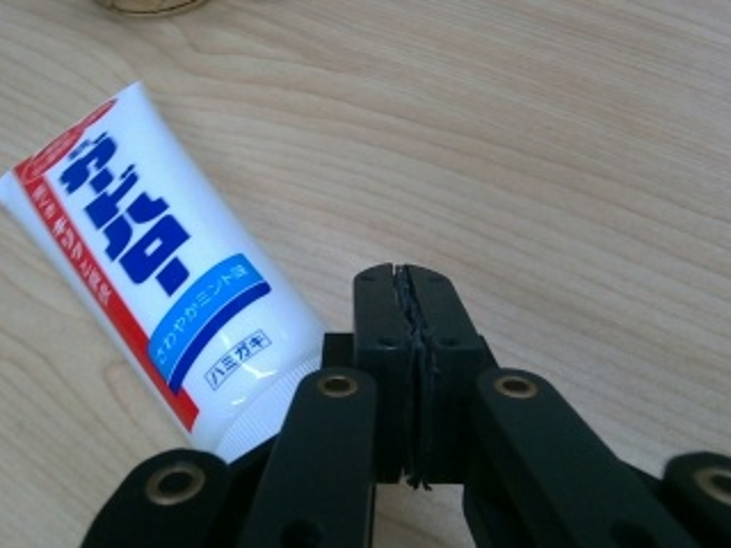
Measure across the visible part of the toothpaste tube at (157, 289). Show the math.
Physical span ~ 4.5 cm
Edges: (106, 329), (240, 227)
Apparent span = sqrt((240 - 106)**2 + (329 - 227)**2) = 168 px
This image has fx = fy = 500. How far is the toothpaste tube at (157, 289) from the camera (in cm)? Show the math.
Distance from the camera = focal length * physical span / apparent span = 500 * 4.5 / 168 = 13.4 cm
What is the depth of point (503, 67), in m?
0.18
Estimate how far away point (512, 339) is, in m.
0.14
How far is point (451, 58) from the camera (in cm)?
18.6
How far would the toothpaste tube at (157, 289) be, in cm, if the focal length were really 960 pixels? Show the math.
Distance from the camera = focal length * physical span / apparent span = 960 * 4.5 / 168 = 25.7 cm
